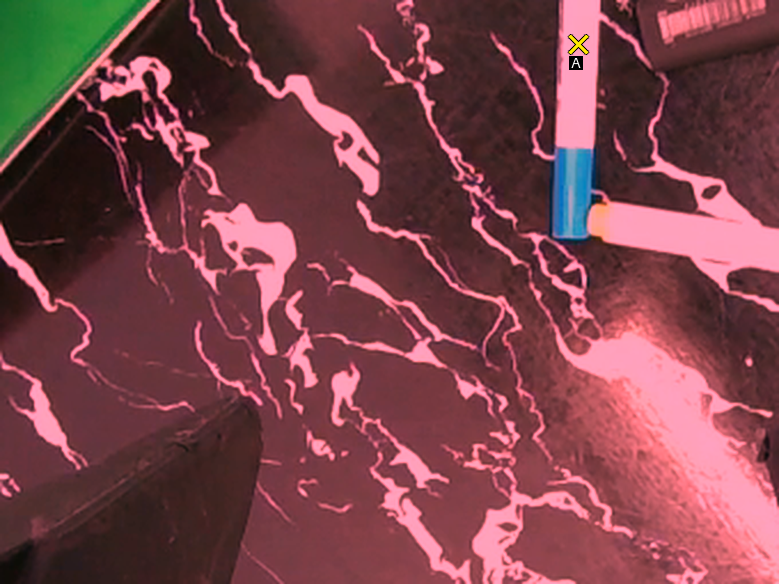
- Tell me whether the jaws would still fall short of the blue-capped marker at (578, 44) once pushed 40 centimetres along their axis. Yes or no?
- no
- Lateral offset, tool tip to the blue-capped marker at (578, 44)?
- 1.8 centimetres right
